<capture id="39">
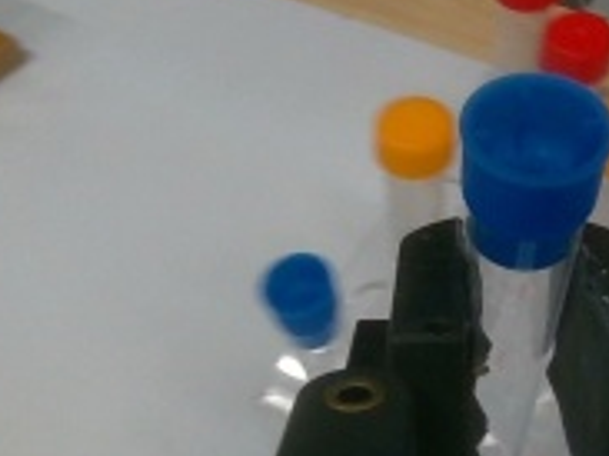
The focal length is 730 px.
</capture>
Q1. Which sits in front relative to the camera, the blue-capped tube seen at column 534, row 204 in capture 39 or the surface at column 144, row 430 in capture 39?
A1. blue-capped tube seen at column 534, row 204 in capture 39

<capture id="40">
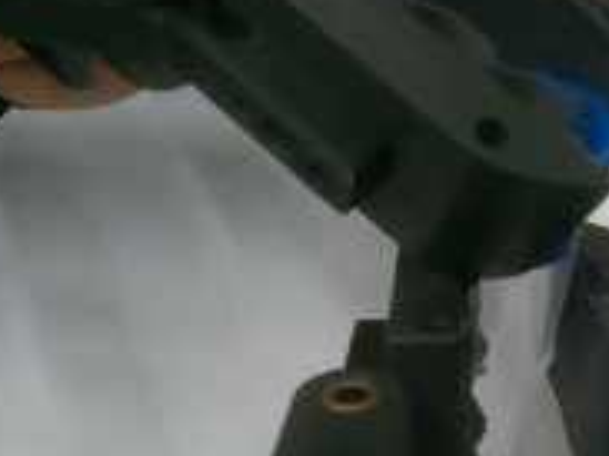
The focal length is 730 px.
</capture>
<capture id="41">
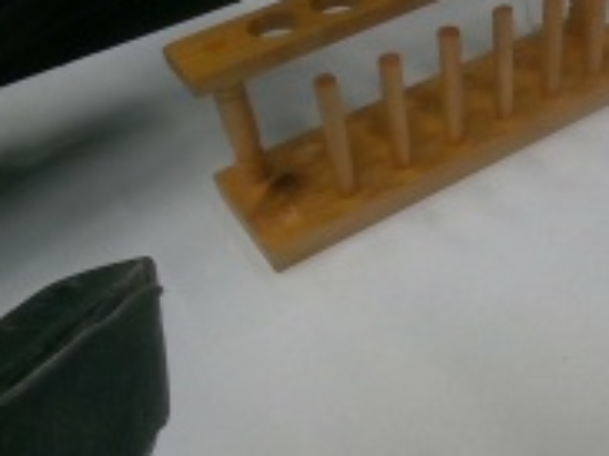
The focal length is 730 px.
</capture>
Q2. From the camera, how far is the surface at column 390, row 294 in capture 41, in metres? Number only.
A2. 0.304

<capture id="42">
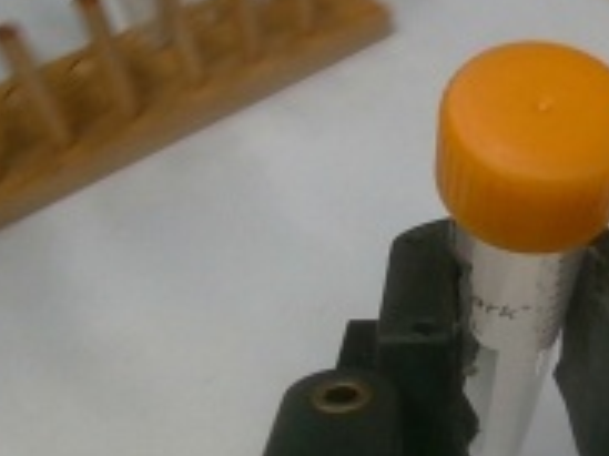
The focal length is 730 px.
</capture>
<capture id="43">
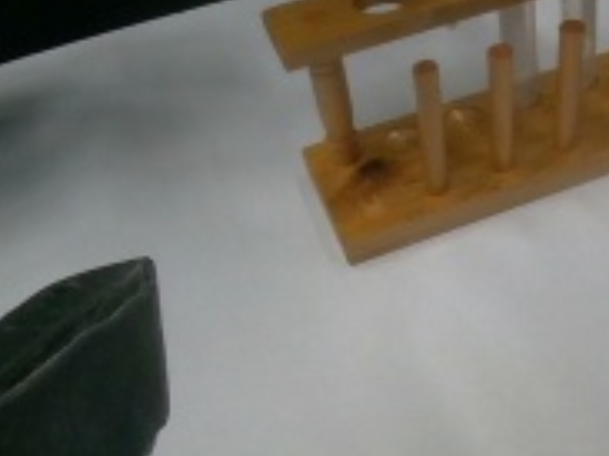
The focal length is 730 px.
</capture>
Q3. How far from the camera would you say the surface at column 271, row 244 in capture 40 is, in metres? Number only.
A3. 0.270

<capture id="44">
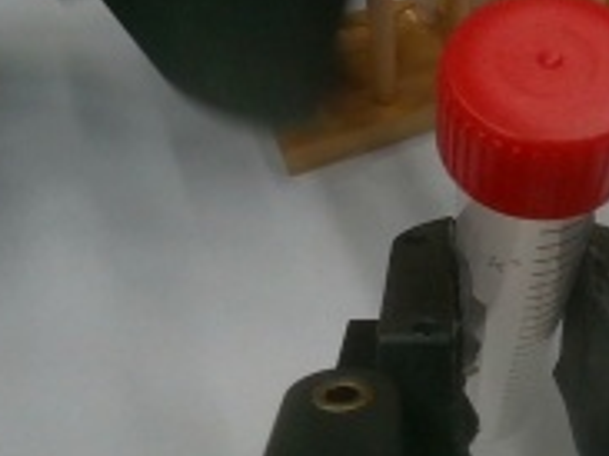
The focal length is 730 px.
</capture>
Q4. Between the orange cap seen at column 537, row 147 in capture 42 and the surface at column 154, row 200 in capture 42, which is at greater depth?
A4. surface at column 154, row 200 in capture 42

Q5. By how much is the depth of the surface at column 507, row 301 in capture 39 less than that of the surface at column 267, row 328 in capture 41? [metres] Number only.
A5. 0.221

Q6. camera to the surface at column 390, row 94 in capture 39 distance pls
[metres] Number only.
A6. 0.370

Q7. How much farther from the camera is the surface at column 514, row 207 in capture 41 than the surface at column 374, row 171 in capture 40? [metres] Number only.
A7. 0.246

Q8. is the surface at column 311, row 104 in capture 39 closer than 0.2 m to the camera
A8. no

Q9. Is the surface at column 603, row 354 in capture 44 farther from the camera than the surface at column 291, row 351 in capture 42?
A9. no

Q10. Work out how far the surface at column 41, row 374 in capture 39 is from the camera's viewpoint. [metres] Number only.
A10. 0.291

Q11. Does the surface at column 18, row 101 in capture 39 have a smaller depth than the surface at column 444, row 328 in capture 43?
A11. no

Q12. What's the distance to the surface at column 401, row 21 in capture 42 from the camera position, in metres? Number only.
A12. 0.380

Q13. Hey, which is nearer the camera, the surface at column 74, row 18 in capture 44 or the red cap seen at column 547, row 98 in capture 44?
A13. red cap seen at column 547, row 98 in capture 44

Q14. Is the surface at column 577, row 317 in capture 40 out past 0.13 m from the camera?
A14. no

